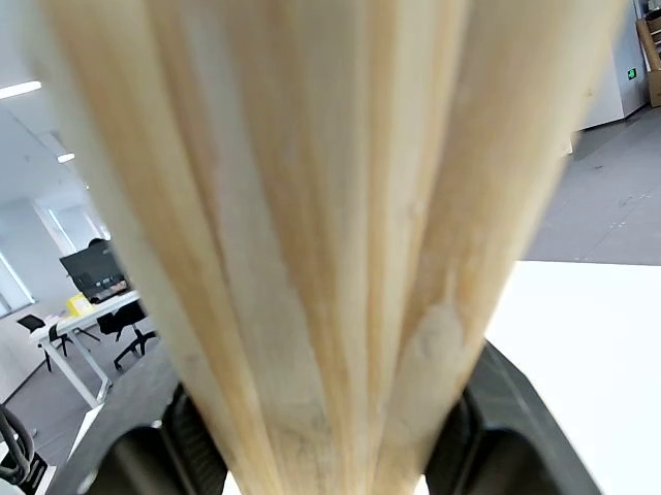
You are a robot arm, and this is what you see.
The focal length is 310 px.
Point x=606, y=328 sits 11.7 in from the camera.
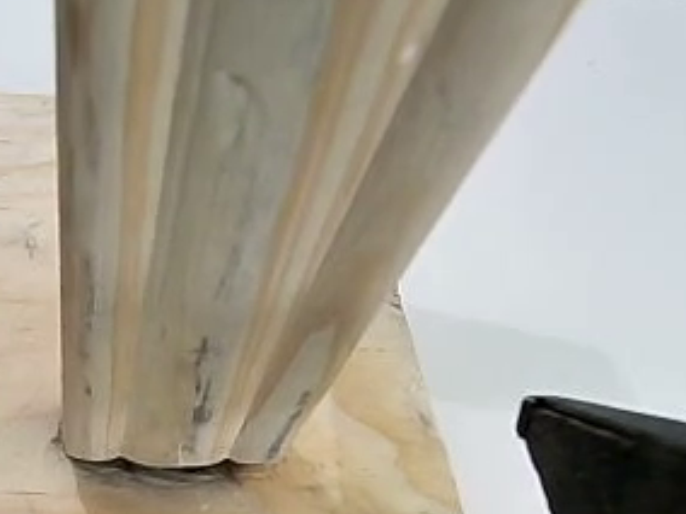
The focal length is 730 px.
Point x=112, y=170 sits 3.1 in from the camera.
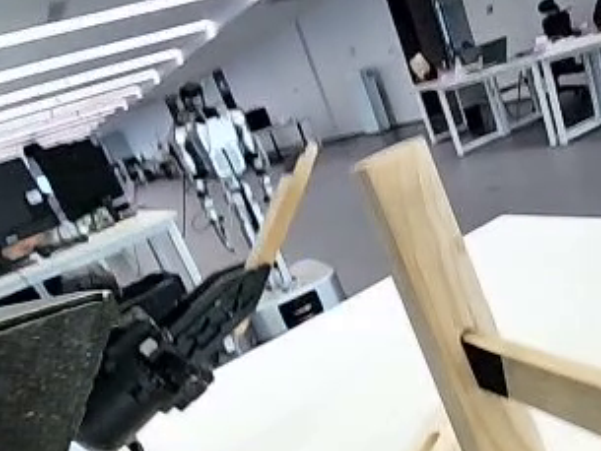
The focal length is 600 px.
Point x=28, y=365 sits 3.3 in from the camera.
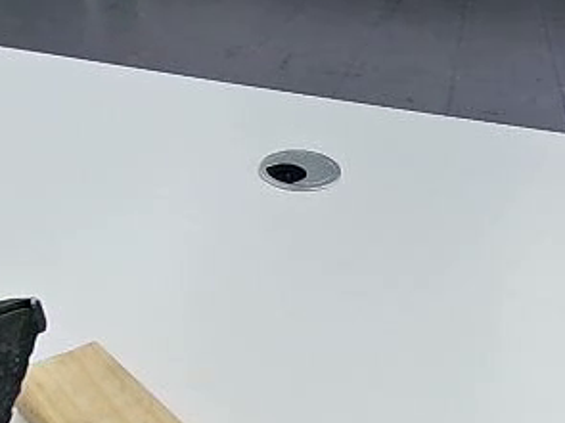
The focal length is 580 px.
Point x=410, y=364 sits 10.2 in from the camera.
